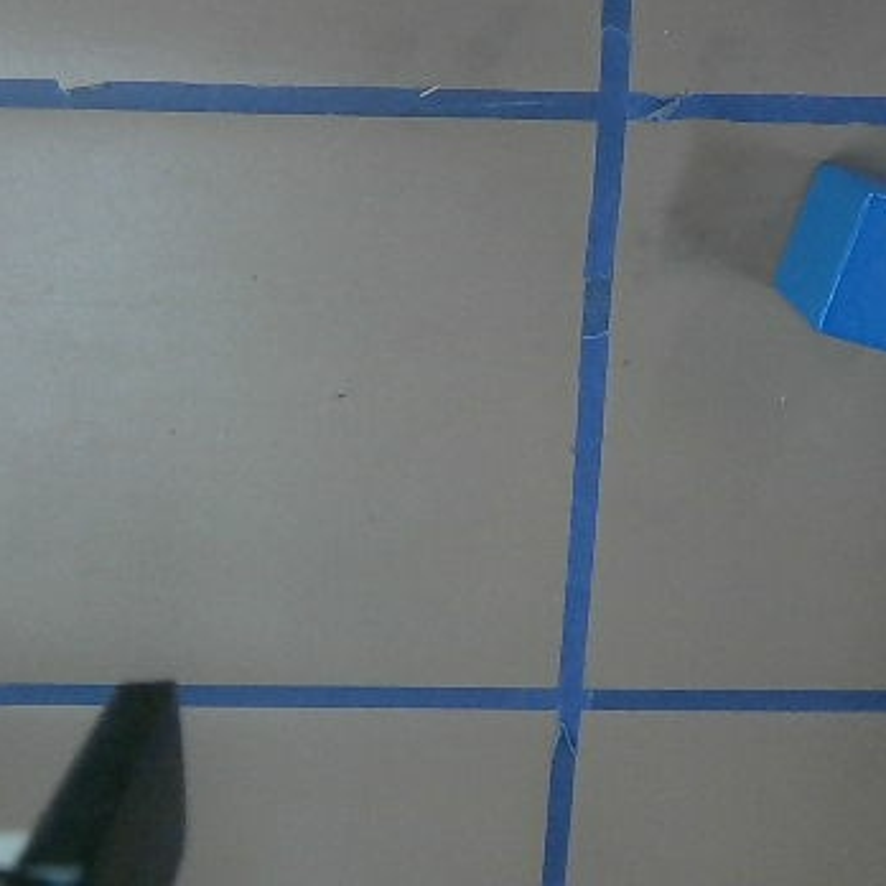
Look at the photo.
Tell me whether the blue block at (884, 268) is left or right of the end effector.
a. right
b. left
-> a
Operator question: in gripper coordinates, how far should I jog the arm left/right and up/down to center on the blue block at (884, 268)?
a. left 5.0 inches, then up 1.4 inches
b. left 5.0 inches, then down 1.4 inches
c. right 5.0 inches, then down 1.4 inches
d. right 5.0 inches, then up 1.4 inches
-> d
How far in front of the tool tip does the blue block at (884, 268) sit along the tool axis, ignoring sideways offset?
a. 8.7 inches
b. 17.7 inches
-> a
